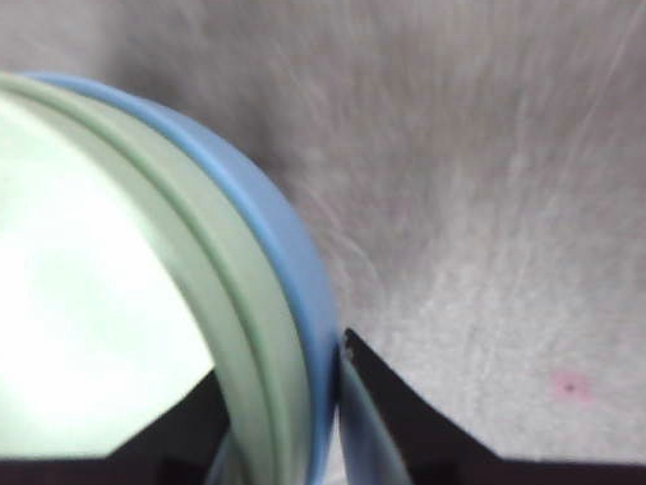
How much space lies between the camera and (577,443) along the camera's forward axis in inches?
7.13

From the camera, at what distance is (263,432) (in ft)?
0.314

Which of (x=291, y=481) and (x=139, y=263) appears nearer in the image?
(x=291, y=481)

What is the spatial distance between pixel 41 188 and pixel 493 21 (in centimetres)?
14.2

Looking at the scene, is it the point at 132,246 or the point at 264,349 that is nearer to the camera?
the point at 264,349

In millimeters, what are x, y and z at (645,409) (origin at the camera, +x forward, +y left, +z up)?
(176, -95, -49)

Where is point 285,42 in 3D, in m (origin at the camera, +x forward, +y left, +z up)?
(0.198, 0.013, 0.069)

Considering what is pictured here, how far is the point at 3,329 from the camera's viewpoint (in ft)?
0.546

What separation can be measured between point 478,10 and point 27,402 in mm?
182

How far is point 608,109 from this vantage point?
0.571 ft

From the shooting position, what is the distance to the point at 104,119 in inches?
3.93

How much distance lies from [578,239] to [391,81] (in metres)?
0.077

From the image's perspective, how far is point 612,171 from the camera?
0.175 metres

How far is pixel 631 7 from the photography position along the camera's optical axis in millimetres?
171

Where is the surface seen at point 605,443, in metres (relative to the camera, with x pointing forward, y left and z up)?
(0.179, -0.085, -0.061)

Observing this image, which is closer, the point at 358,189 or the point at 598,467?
the point at 598,467

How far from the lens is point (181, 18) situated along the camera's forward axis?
0.682 ft

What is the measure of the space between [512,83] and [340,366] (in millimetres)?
108

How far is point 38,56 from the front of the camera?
224 millimetres

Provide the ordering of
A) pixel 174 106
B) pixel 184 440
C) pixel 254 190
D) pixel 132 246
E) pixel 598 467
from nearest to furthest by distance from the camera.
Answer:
pixel 598 467
pixel 184 440
pixel 254 190
pixel 132 246
pixel 174 106

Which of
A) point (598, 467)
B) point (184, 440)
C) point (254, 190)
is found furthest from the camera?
point (254, 190)

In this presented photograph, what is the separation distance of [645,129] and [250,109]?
124 millimetres
